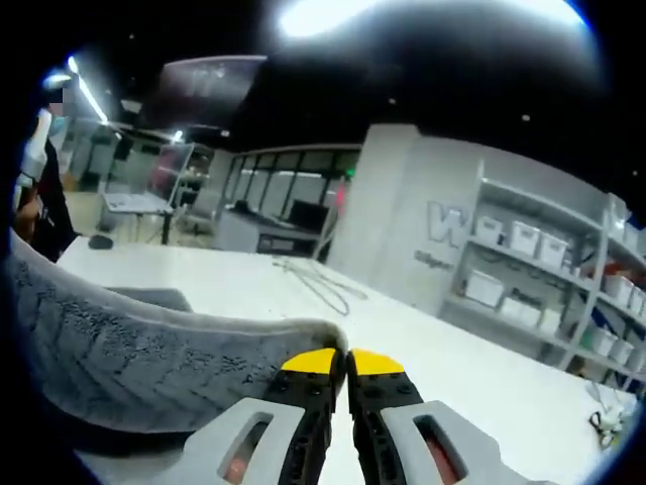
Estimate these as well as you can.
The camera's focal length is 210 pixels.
how far behind the surface at <508, 261>, depth-wise, is the surface at <427, 268>? Reply in plain English.
=> Just about 0.58m.
Tell me the depth offset from the white desk at <474, 394> to the surface at <304, 180>. Reply in plain English.
=> Around 4.07m deeper.
What is the distance between the camera and the surface at <305, 194>? Reply in plain English.
=> Its depth is about 4.33m.
